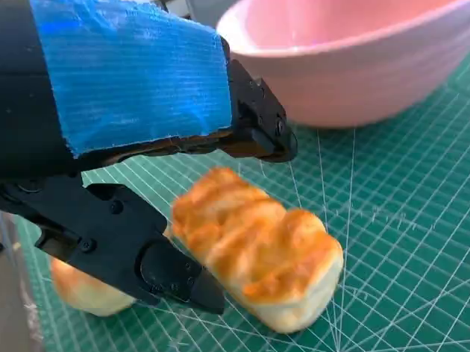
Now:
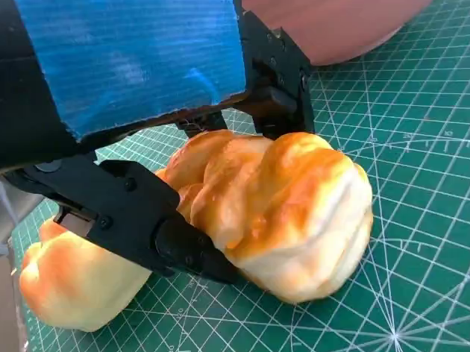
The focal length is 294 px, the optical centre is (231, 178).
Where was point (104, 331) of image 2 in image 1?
[112, 318]
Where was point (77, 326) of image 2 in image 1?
[94, 311]
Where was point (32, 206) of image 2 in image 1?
hidden
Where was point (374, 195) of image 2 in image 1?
[343, 250]
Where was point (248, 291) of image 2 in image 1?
[238, 305]
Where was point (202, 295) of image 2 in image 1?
hidden
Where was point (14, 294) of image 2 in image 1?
[23, 270]
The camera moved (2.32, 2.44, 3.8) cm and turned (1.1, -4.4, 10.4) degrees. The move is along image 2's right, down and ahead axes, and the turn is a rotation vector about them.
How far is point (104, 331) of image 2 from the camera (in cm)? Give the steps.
In image 1: (112, 318)
Lens distortion: small
Corrected for the turn = (112, 318) rotated by (-1.1, 4.4, -10.4) degrees = (163, 338)
Disparity in x = 163 − 104 = 59 px
Pixels from centre = 163 − 231 = -68 px
Depth = (focal length × move right − pixels from centre × move ahead) / disparity = (294 × 2.32 − (-68) × 3.8) / 59 = (682.08 − (-258.4)) / 59 = 940.48 / 59 = 15.9 cm
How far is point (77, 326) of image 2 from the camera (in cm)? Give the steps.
In image 1: (94, 311)
Lens distortion: small
Corrected for the turn = (94, 311) rotated by (-1.1, 4.4, -10.4) degrees = (145, 334)
Disparity in x = 145 − 77 = 68 px
Pixels from centre = 145 − 231 = -86 px
Depth = (focal length × move right − pixels from centre × move ahead) / disparity = (294 × 2.32 − (-86) × 3.8) / 68 = (682.08 − (-326.8)) / 68 = 1008.88 / 68 = 14.8 cm
